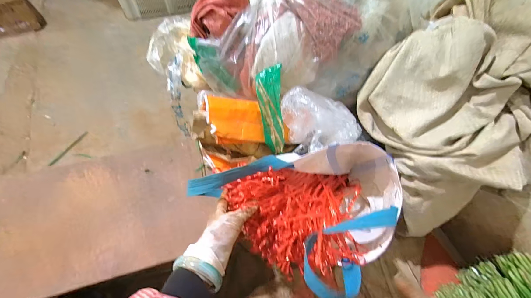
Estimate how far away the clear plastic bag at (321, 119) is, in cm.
44.5
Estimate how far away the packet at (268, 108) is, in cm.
46.6
